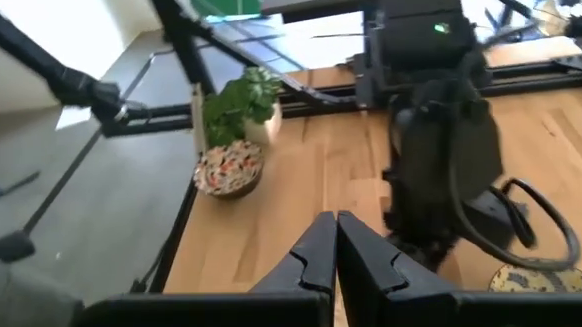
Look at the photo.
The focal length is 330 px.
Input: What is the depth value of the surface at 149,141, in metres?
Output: 2.184 metres
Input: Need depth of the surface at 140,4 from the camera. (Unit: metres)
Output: 3.447 metres
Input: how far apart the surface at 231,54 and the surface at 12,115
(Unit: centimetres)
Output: 321.4 centimetres
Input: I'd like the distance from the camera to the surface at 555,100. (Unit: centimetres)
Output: 56.0 centimetres
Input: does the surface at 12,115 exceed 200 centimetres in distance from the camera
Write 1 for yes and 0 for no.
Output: 1
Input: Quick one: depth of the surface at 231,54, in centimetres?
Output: 59.4 centimetres
